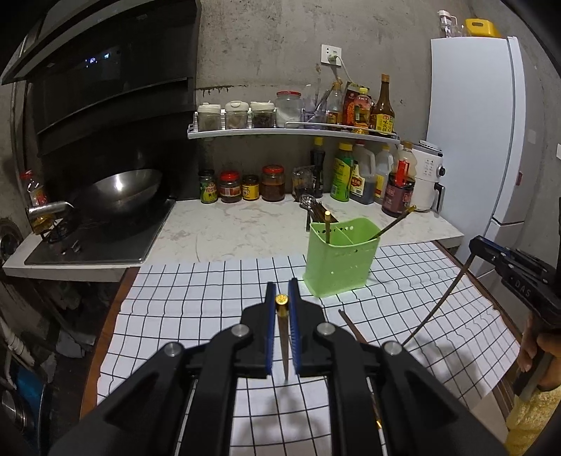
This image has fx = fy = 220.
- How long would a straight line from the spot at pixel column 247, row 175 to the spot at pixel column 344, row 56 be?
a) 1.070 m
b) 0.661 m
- b)
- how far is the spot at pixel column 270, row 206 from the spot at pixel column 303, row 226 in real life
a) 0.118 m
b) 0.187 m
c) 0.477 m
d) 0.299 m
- b)
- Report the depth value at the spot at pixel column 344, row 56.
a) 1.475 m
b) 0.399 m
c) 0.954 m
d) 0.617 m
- d)
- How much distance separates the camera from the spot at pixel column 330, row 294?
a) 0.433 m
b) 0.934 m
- a)
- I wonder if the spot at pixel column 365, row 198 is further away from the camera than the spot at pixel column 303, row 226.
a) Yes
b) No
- a)
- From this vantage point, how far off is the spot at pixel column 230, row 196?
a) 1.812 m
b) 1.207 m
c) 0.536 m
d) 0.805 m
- d)
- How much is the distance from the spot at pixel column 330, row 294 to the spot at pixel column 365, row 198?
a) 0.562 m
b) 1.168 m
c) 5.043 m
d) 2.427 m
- a)
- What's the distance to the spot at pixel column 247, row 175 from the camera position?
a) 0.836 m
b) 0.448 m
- a)
